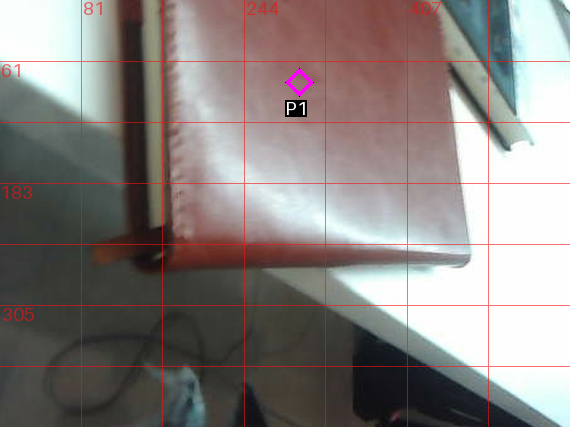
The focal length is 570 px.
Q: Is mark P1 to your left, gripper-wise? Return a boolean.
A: false
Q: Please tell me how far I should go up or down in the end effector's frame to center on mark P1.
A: Just 10 millimeters up.
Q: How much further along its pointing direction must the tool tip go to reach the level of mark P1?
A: 126 millimeters.
